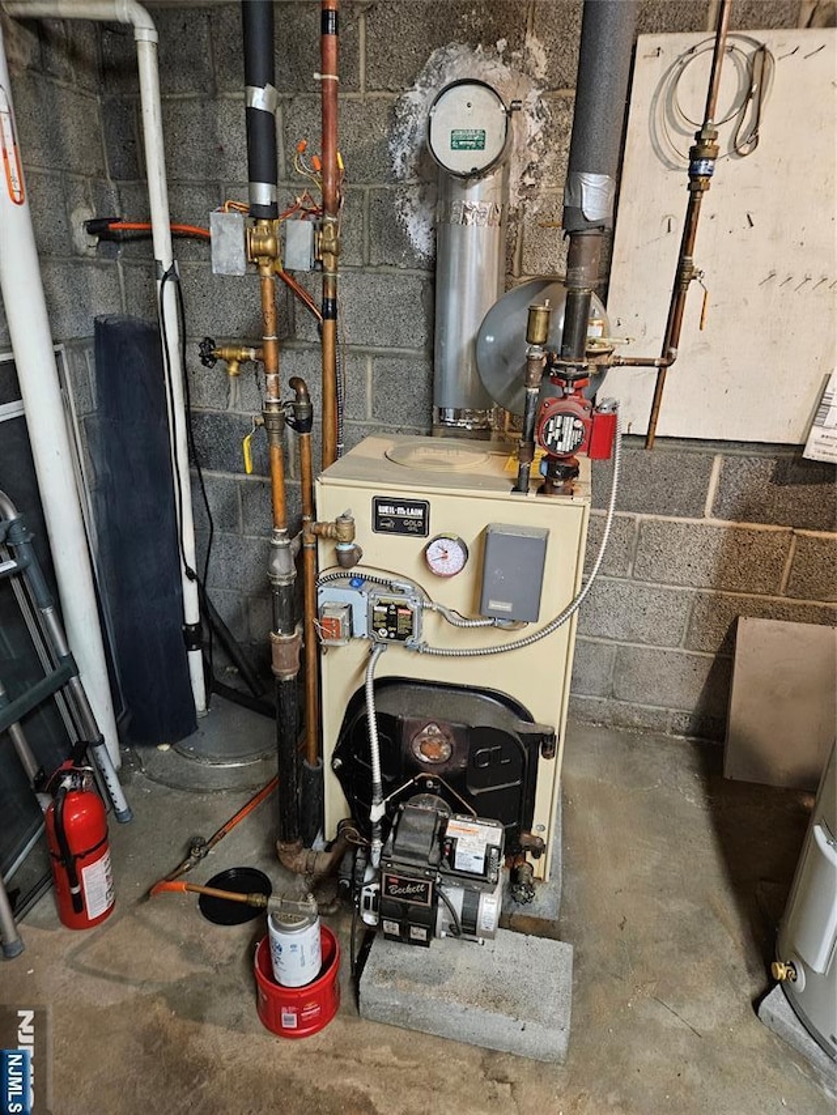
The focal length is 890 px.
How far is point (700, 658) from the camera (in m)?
2.498
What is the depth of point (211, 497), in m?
2.654
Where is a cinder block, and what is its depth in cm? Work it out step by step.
Pixel: (476, 992)
Endpoints: (361, 979), (570, 1003)
Size in pixels = √((570 − 361)² + (1003 − 979)²) = 210 px
True size ≈ 41.2 cm
Depth = focal length × true size / size in pixels = 890 × 41.2 / 210 = 174.6 cm
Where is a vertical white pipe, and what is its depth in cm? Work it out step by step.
Pixel: (170, 335)
Endpoints: (139, 26), (202, 711)
Size in pixels = √((202 − 139)² + (711 − 26)²) = 688 px
True size ≈ 172.4 cm
Depth = focal length × true size / size in pixels = 890 × 172.4 / 688 = 223.0 cm
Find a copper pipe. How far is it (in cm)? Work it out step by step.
Pixel: (309, 598)
Endpoints: (301, 381), (314, 765)
Size in pixels = √((314 − 301)² + (765 − 381)²) = 384 px
True size ≈ 82.6 cm
Depth = focal length × true size / size in pixels = 890 × 82.6 / 384 = 191.4 cm
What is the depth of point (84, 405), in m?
2.370
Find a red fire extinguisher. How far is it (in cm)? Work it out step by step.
Pixel: (79, 848)
Endpoints: (71, 762), (86, 928)
Size in pixels = √((86 − 71)² + (928 − 762)²) = 167 px
True size ≈ 35.1 cm
Depth = focal length × true size / size in pixels = 890 × 35.1 / 167 = 187.1 cm
